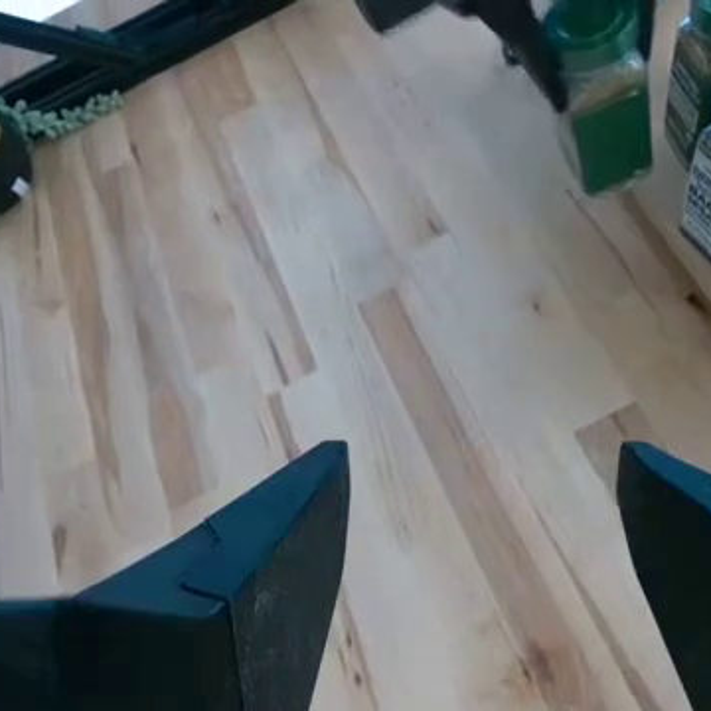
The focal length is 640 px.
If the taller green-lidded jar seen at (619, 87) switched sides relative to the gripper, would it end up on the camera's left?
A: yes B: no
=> A
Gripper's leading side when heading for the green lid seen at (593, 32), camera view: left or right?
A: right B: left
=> A
